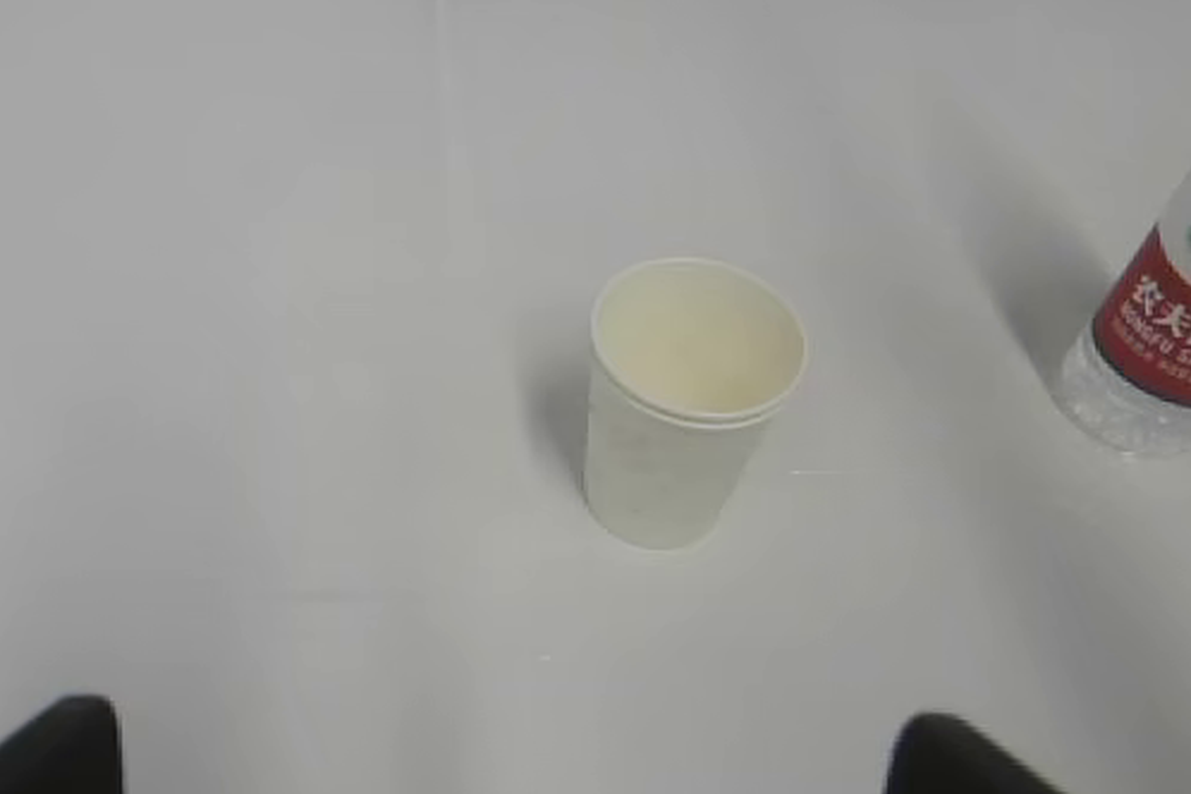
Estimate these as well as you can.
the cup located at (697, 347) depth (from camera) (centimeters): 41.0
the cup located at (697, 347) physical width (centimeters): 6.0
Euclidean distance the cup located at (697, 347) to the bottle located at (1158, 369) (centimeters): 18.2
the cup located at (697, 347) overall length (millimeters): 101
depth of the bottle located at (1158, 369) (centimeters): 44.5
